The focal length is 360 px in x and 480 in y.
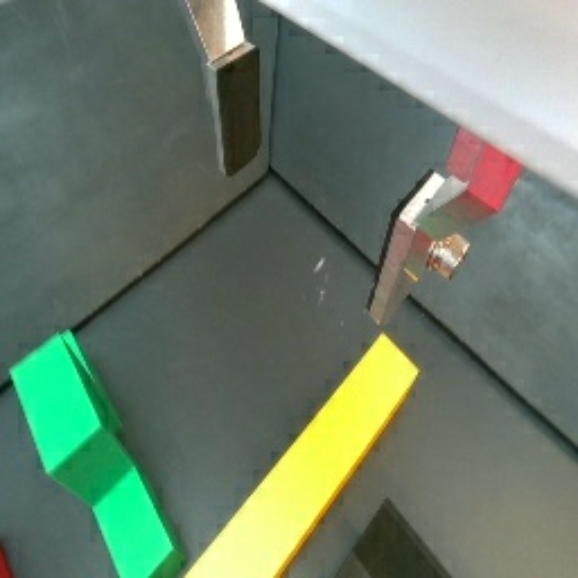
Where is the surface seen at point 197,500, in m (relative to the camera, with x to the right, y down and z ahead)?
(-0.065, 0.120, 0.271)

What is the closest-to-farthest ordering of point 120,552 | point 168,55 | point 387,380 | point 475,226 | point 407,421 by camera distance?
point 120,552 → point 387,380 → point 407,421 → point 475,226 → point 168,55

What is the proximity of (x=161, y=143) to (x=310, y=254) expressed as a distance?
0.177 metres

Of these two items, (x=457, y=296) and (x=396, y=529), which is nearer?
(x=396, y=529)

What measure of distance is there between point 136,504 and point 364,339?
21.7 cm

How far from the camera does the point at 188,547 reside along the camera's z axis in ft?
0.839

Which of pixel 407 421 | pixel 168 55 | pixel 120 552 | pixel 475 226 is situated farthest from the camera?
pixel 168 55

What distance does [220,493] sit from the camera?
273 millimetres

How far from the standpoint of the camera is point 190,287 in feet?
1.195

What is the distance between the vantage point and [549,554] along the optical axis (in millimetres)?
256

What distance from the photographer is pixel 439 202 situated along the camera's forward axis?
0.104 m

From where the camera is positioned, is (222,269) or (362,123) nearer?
(362,123)

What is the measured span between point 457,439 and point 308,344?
0.140 m

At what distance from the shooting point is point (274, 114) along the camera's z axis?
1.345ft

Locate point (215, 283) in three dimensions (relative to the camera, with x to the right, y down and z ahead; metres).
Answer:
(-0.069, -0.006, 0.367)

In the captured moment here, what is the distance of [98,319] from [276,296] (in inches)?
6.97

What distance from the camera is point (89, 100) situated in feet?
1.025

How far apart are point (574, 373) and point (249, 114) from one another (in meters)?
0.313

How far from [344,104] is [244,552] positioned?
29.6 cm

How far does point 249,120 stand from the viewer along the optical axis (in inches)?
5.42

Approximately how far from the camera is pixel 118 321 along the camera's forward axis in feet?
1.131

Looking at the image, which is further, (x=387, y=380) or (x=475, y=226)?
(x=475, y=226)

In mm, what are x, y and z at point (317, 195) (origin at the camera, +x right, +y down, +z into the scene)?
(40, -83, 406)
